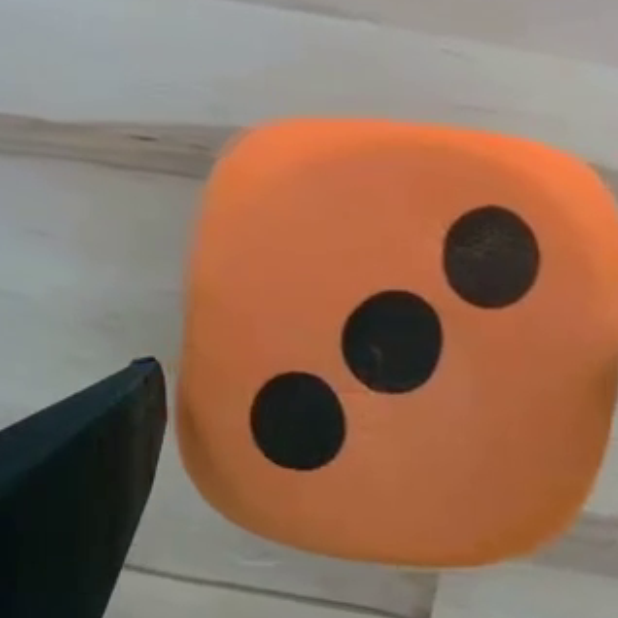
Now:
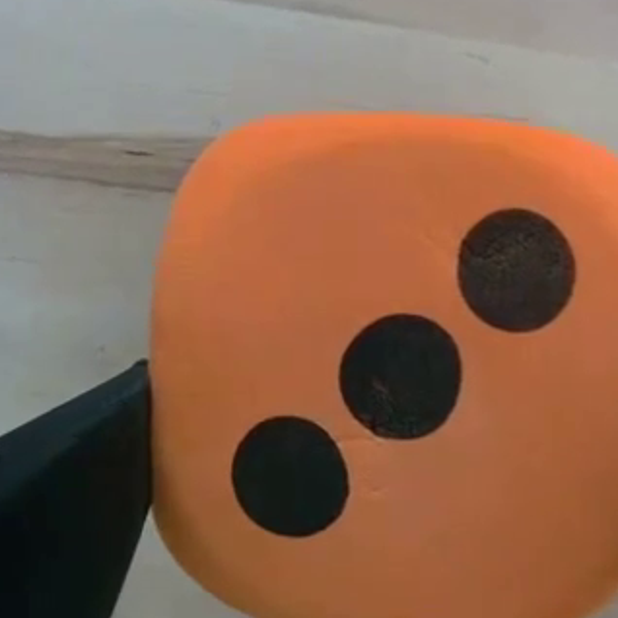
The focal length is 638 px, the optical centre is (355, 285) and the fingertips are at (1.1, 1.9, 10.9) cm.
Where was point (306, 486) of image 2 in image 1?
[311, 429]
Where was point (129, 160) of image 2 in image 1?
[137, 145]
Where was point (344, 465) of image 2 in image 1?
[343, 413]
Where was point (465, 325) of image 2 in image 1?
[447, 301]
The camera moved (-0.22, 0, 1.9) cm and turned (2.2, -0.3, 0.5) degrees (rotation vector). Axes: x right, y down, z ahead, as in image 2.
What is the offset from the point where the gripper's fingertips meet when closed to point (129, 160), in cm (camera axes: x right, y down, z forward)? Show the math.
In image 1: (137, 145)
Lens distortion: small
With the camera's turn undone = (137, 145) rotated by (-2.2, 0.3, -0.5) degrees = (141, 173)
Disparity in y = 173 − 160 = 13 px
Pixels from centre = 173 − 285 = -112 px
Depth = (focal length × move down − pixels from centre × move ahead) / disparity = (638 × 0 − (-112) × 1.9) / 13 = (0 − (-212.8)) / 13 = 212.8 / 13 = 16.4 cm
Right of the camera = (x − centre x) × depth / focal length = (129 − 355) × 16.4 / 638 = -5.8 cm
Down from the camera = (y − centre y) × depth / focal length = (160 − 285) × 16.4 / 638 = -3.2 cm
From the fingertips = (right, down, depth) − fingertips = (-5.8, -3.2, 16.4) − (1.1, 1.9, 10.9) = (-6.9, -5.1, 5.5) cm
Between the fingers? no
